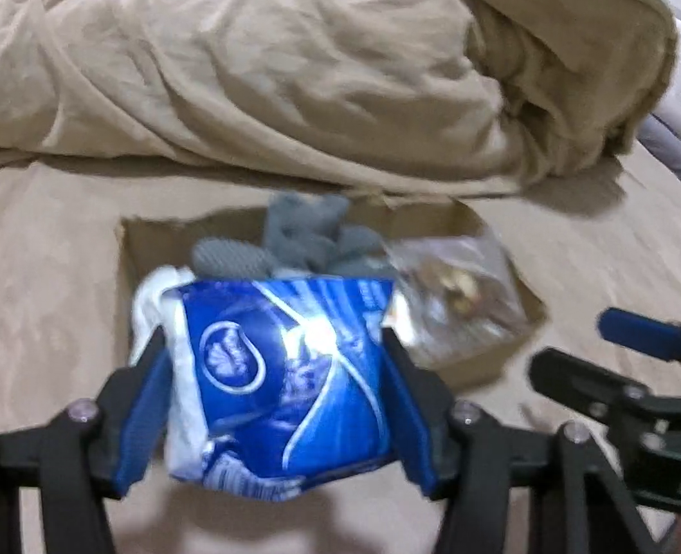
**Question:** Need to know the nearer one: the shallow cardboard box @ (x=475, y=369) or point (x=514, y=242).
**Answer:** shallow cardboard box @ (x=475, y=369)

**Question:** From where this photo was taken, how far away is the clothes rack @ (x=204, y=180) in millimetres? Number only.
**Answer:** Not found

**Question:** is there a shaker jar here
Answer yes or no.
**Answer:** No

**Question:** What's the camera depth reading for point (x=417, y=283) in millimetres? Number only.
**Answer:** 230

